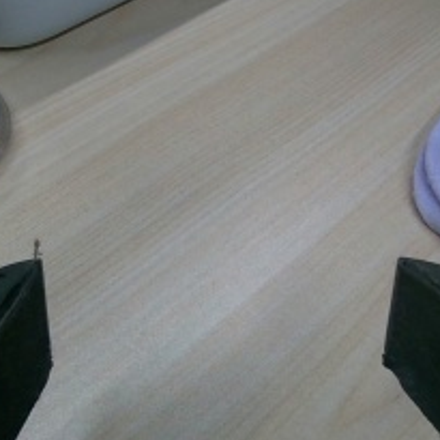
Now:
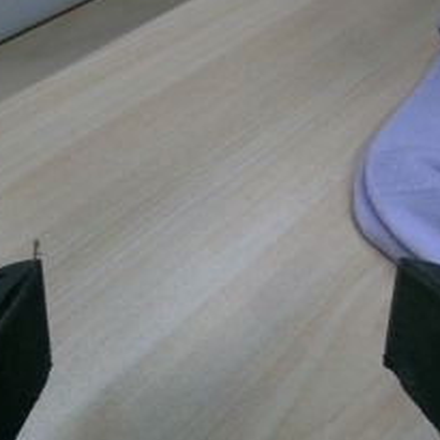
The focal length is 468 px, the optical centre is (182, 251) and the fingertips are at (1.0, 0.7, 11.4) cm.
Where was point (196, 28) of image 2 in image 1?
[250, 19]
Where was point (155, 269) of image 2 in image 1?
[217, 250]
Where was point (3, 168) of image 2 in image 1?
[68, 152]
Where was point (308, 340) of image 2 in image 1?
[368, 323]
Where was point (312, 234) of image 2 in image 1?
[371, 219]
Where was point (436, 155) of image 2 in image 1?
out of view
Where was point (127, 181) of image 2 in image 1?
[188, 165]
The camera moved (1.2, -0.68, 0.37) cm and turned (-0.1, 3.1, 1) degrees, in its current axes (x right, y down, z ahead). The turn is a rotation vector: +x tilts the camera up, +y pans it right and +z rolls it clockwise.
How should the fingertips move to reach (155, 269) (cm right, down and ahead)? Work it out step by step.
Match in image 1: (217, 250)
Lens distortion: small
With the camera's turn undone = (217, 250) rotated by (0.1, -3.1, -1) degrees = (192, 249)
Disparity in x = 192 - 155 = 37 px
Pixels from centre = 192 - 182 = 10 px
Depth = (focal length * move right - pixels from centre * move ahead) / disparity = (468 * 1.2 - 10 * 0.37) / 37 = (561.6 - 3.7) / 37 = 557.9 / 37 = 15.1 cm
Right of the camera = (x - centre x) * depth / focal length = (155 - 182) * 15.1 / 468 = -0.9 cm
Down from the camera = (y - centre y) * depth / focal length = (269 - 251) * 15.1 / 468 = 0.6 cm
Offset = (right, down, depth) - fingertips = (-0.9, 0.6, 15.1) - (1.0, 0.7, 11.4) = (-1.9, -0.1, 3.7) cm
Between the fingers? no
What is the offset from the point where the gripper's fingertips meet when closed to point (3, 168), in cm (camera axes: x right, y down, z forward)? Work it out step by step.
Match in image 1: (68, 152)
Lens distortion: small
With the camera's turn undone = (68, 152) rotated by (0.1, -3.1, -1) degrees = (39, 152)
Disparity in x = 39 - 3 = 36 px
Pixels from centre = 39 - 182 = -143 px
Depth = (focal length * move right - pixels from centre * move ahead) / disparity = (468 * 1.2 - (-143) * 0.37) / 36 = (561.6 - (-52.91)) / 36 = 614.51 / 36 = 17.1 cm
Right of the camera = (x - centre x) * depth / focal length = (3 - 182) * 17.1 / 468 = -6.5 cm
Down from the camera = (y - centre y) * depth / focal length = (168 - 251) * 17.1 / 468 = -3.0 cm
Offset = (right, down, depth) - fingertips = (-6.5, -3.0, 17.1) - (1.0, 0.7, 11.4) = (-7.5, -3.7, 5.7) cm
Between the fingers? no
